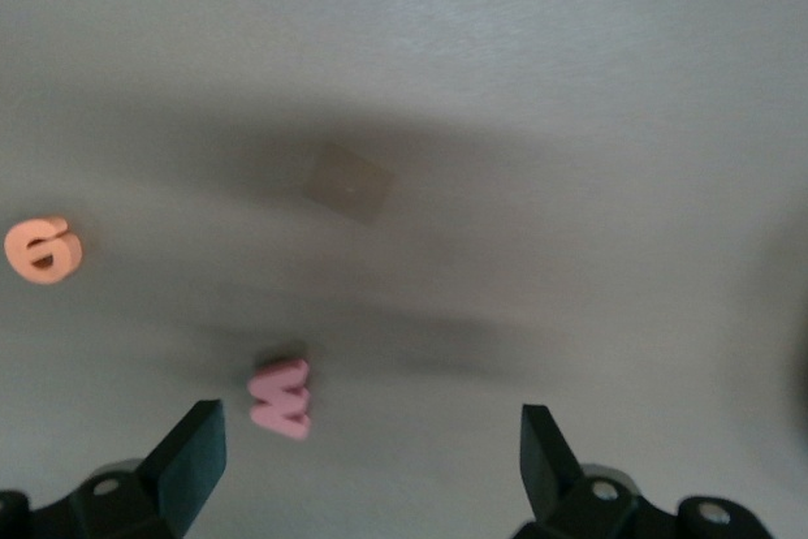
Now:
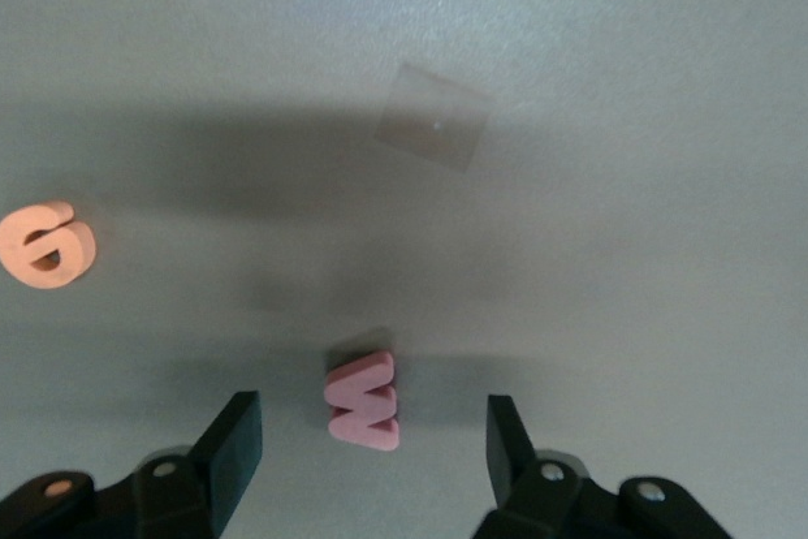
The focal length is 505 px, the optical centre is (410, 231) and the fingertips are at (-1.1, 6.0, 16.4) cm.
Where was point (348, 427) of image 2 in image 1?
[266, 416]
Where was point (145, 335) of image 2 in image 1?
[116, 325]
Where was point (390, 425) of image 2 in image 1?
[302, 419]
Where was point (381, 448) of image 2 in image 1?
[294, 436]
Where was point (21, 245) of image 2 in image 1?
[25, 248]
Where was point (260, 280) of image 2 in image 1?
[211, 286]
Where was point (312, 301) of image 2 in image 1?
[250, 308]
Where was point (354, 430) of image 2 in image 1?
[271, 419]
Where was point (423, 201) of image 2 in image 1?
[337, 244]
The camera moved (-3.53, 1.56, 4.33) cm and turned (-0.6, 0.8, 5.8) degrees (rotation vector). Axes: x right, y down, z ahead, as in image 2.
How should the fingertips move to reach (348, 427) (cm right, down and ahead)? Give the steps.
Match in image 1: (266, 416)
Lens distortion: small
Corrected for the turn = (266, 416) rotated by (0.6, -0.8, -5.8) degrees = (278, 425)
Disparity in x = 278 - 348 = -70 px
Pixels from centre = 278 - 410 = -132 px
Depth = (focal length · move right - pixels from centre · move ahead) / disparity = (505 · (-3.53) - (-132) · 4.33) / (-70) = (-1782.65 - (-571.56)) / (-70) = -1211.09 / (-70) = 17.3 cm
Right of the camera = (x - centre x) · depth / focal length = (348 - 410) · 17.3 / 505 = -2.1 cm
Down from the camera = (y - centre y) · depth / focal length = (427 - 231) · 17.3 / 505 = 6.7 cm
Offset = (right, down, depth) - fingertips = (-2.1, 6.7, 17.3) - (-1.1, 6.0, 16.4) = (-1.0, 0.7, 0.9) cm
Is that point where the fingertips would close? maybe
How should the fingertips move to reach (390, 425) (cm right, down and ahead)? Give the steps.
Match in image 1: (302, 419)
Lens distortion: small
Corrected for the turn = (302, 419) rotated by (0.6, -0.8, -5.8) degrees = (314, 424)
Disparity in x = 314 - 390 = -76 px
Pixels from centre = 314 - 410 = -96 px
Depth = (focal length · move right - pixels from centre · move ahead) / disparity = (505 · (-3.53) - (-96) · 4.33) / (-76) = (-1782.65 - (-415.68)) / (-76) = -1366.97 / (-76) = 18.0 cm
Right of the camera = (x - centre x) · depth / focal length = (390 - 410) · 18.0 / 505 = -0.7 cm
Down from the camera = (y - centre y) · depth / focal length = (425 - 231) · 18.0 / 505 = 6.9 cm
Offset = (right, down, depth) - fingertips = (-0.7, 6.9, 18.0) - (-1.1, 6.0, 16.4) = (0.4, 0.9, 1.6) cm
Is that point where the fingertips would close? maybe
